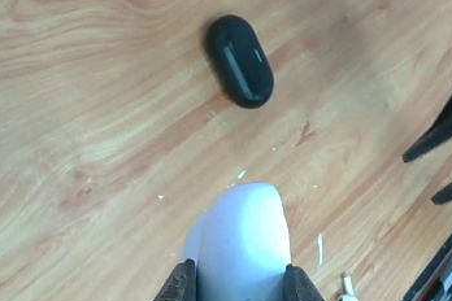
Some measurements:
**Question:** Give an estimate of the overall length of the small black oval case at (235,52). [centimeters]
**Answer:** 6.4 centimeters.

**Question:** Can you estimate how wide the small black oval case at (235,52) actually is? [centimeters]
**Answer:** 3.6 centimeters.

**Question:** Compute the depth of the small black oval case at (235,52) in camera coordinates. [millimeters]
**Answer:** 382 millimeters.

